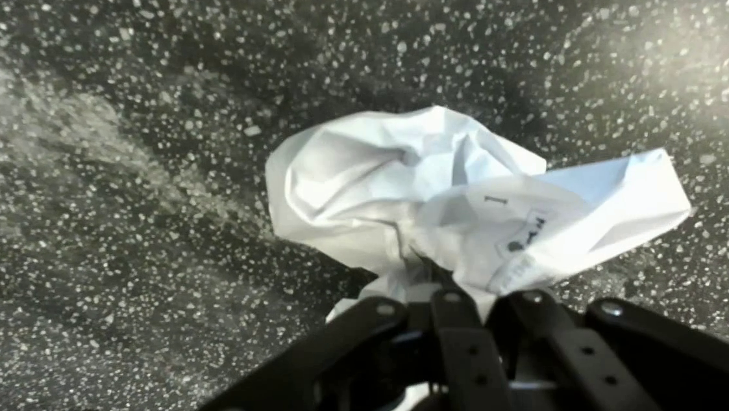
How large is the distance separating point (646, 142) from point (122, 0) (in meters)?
0.174

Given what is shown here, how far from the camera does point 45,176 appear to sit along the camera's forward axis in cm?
18.5

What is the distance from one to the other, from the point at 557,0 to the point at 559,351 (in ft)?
0.330

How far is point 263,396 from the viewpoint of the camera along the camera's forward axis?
3.52 inches

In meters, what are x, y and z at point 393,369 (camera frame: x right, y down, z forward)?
(0.007, 0.041, 0.119)

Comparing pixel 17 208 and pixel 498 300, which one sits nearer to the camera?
pixel 498 300

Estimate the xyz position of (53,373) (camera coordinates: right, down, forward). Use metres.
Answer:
(-0.152, 0.082, 0.237)

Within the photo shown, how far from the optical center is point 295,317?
8.04 inches

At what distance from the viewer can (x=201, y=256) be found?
0.194 metres

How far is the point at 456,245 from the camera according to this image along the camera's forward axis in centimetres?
14.4

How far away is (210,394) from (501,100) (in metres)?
0.190

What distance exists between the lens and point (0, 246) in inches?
8.00

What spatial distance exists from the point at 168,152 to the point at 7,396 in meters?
0.178

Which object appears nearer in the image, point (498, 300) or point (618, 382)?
point (618, 382)

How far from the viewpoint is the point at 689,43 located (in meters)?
0.139

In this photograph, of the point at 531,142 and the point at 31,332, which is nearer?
the point at 531,142

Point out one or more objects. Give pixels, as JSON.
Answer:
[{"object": "crumpled white paper", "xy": [461, 214]}]

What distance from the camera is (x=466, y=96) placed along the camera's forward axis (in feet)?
0.504
